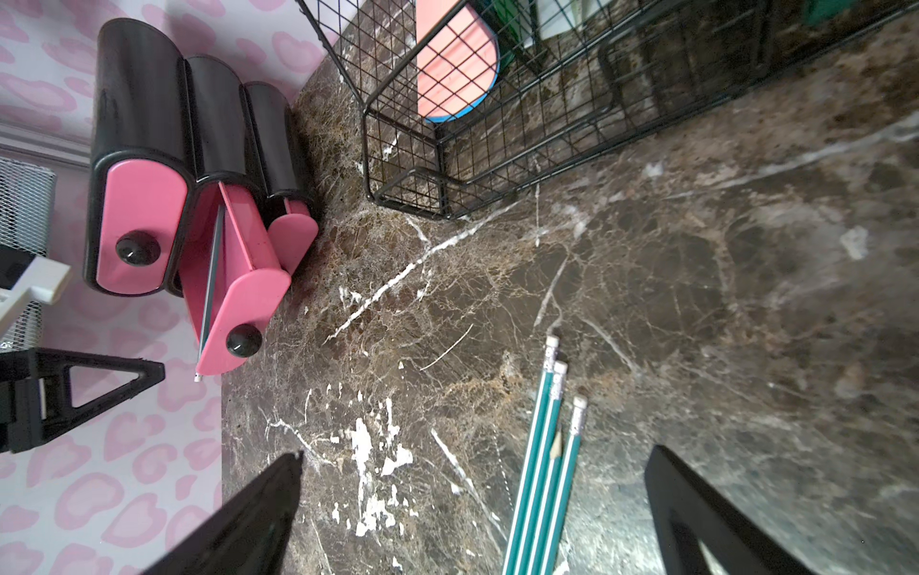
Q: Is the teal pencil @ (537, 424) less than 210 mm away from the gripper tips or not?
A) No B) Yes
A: B
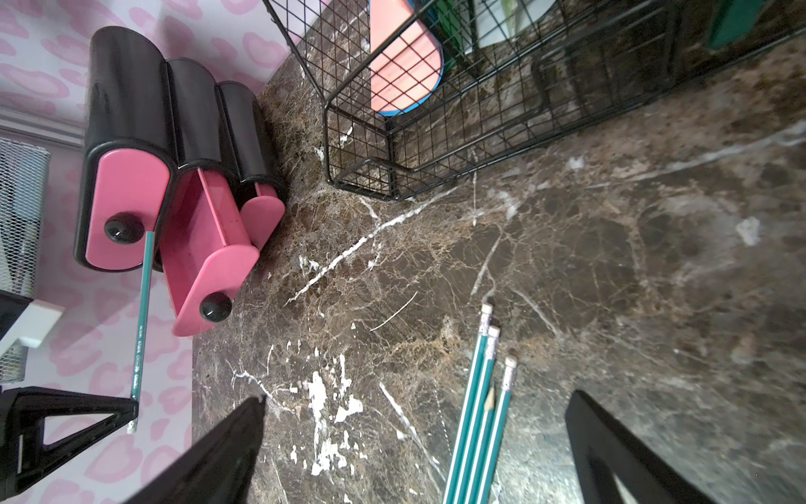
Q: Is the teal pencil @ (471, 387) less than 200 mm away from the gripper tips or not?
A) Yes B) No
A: A
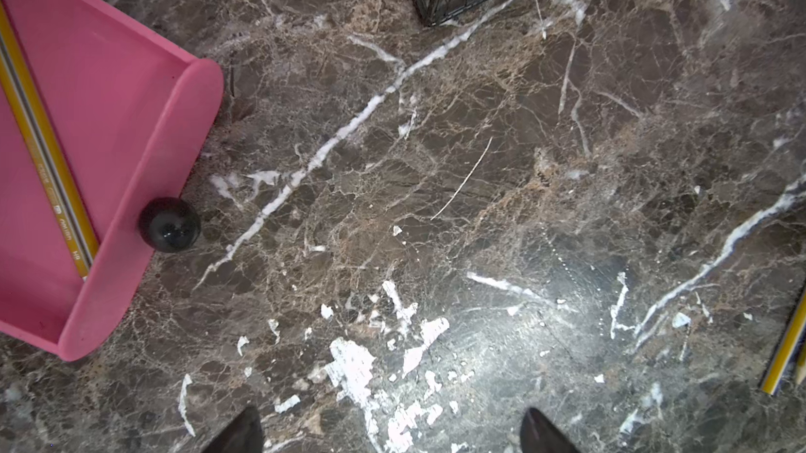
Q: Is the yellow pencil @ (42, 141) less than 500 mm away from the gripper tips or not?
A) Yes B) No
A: A
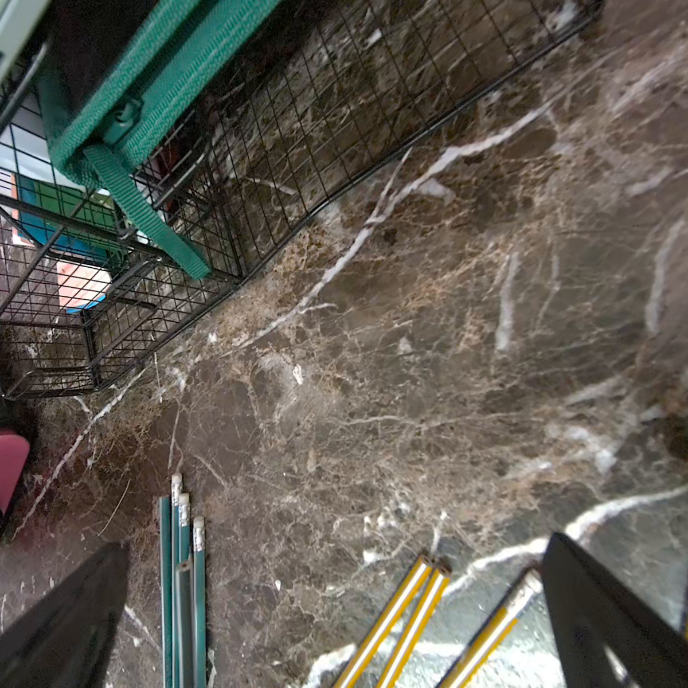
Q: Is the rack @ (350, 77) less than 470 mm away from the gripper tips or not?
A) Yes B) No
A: A
